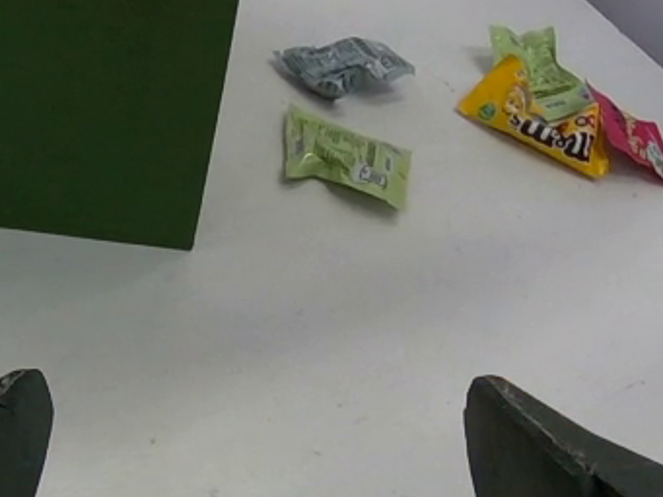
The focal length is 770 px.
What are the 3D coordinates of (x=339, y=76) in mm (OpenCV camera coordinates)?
(5, -141, 645)

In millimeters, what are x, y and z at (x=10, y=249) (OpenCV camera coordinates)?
(-202, 1, 469)

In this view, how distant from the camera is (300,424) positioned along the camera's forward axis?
1.458ft

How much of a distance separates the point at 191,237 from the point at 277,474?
0.549 feet

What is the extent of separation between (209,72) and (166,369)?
0.17 m

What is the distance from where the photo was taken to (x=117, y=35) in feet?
1.22

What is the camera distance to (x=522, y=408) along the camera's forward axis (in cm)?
12.0

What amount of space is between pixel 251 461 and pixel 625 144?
1.453ft

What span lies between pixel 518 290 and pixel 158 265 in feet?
0.85

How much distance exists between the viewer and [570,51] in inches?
32.02

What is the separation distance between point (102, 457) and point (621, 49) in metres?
0.70

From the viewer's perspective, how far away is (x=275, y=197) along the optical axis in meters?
0.56

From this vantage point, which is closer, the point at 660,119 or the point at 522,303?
the point at 522,303

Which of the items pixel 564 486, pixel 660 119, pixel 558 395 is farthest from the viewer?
pixel 660 119

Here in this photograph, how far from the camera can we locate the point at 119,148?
0.43m

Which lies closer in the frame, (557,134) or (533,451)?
(533,451)

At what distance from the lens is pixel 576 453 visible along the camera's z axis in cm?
10.0

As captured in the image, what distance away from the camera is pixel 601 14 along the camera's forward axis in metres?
0.94

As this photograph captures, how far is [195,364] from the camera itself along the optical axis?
452mm

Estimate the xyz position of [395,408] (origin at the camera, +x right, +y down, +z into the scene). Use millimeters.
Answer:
(39, 100, 470)

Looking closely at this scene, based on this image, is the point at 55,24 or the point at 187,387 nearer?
the point at 55,24

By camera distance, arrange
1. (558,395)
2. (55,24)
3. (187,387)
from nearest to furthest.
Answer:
(55,24) < (187,387) < (558,395)

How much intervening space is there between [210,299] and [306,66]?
0.831 ft
